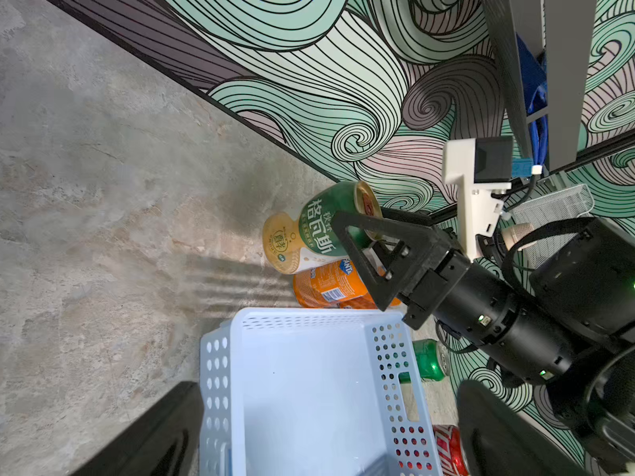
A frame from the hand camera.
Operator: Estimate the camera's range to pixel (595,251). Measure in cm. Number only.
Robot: 17.5
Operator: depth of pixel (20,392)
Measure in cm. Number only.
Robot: 18.3
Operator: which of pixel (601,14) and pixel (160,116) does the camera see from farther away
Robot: pixel (601,14)
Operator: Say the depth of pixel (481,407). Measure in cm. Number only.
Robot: 7.7
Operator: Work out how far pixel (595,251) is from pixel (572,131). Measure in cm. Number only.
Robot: 29.1
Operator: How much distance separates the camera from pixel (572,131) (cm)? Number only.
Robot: 36.1
